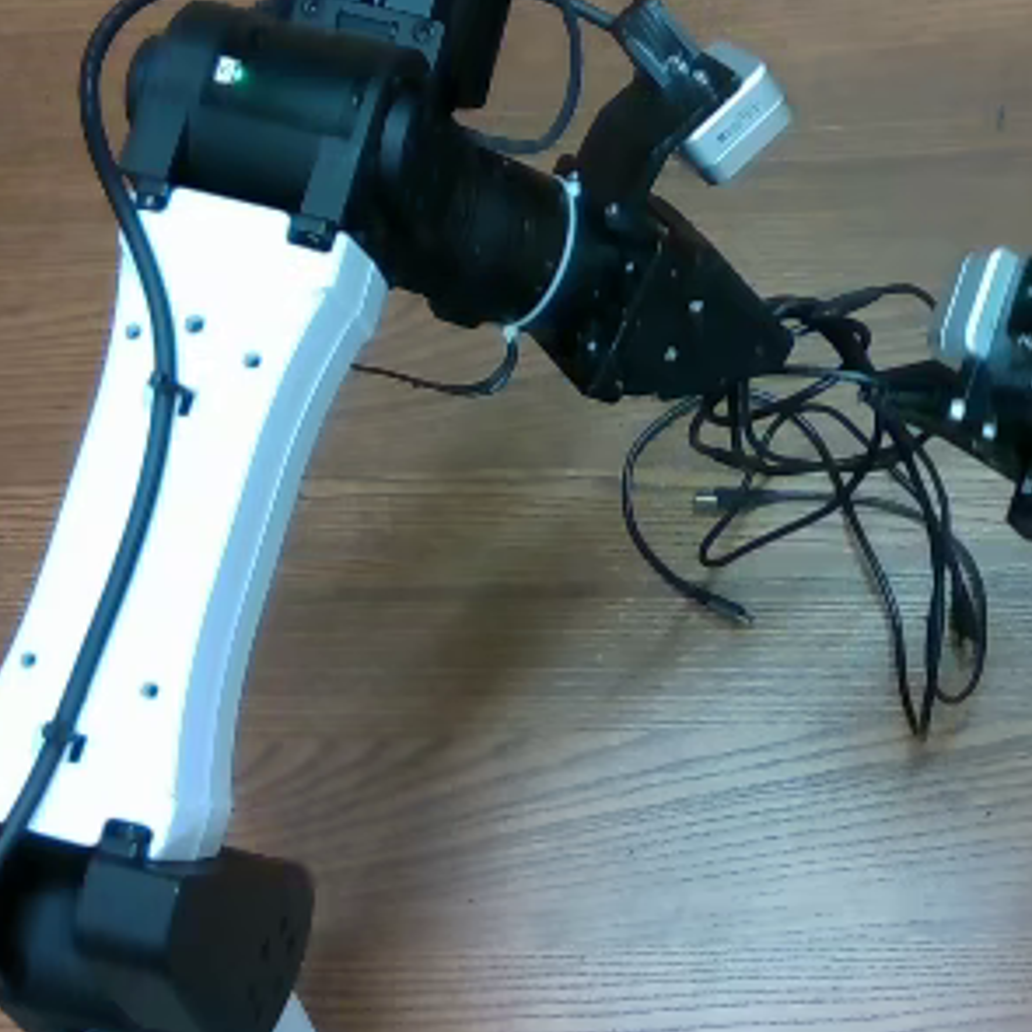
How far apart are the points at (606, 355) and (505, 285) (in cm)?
4.2
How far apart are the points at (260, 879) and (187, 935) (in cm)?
4.6
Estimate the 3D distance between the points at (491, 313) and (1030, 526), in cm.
22.0
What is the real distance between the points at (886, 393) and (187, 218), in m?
0.323
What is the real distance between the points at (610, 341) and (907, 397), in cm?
16.0
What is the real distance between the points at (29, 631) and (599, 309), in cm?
22.7
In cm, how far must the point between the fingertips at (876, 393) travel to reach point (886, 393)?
1.5
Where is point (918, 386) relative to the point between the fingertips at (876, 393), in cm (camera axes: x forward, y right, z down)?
-2.2, 1.6, -0.1
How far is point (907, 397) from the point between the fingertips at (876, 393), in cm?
2.8
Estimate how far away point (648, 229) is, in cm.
55.4
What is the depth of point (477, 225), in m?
0.539
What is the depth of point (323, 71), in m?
0.445
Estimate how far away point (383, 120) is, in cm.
45.0
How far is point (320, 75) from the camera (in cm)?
44.5
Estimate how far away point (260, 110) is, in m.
0.444
